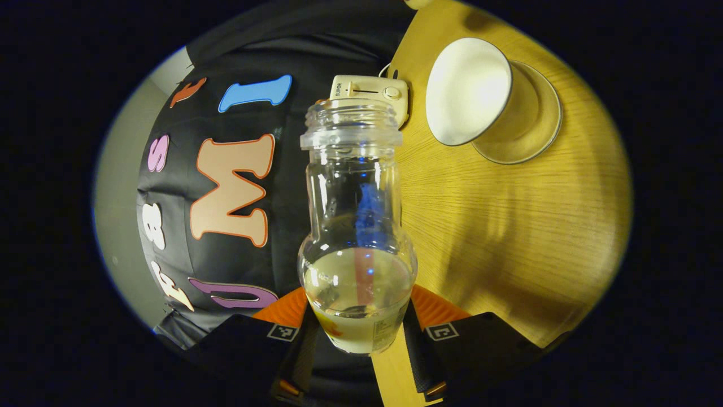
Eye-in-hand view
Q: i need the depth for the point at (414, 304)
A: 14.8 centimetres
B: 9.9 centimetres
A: B
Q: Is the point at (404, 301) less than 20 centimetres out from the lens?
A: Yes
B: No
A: A
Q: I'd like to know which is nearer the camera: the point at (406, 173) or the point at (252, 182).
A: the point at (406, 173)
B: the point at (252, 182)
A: A
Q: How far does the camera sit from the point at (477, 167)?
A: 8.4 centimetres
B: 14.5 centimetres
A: B
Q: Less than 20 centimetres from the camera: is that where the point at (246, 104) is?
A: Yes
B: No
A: B
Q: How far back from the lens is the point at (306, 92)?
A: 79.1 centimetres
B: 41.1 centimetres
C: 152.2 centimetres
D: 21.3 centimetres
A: B
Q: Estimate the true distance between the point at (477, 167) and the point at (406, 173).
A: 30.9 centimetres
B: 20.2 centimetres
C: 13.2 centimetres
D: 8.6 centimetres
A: B
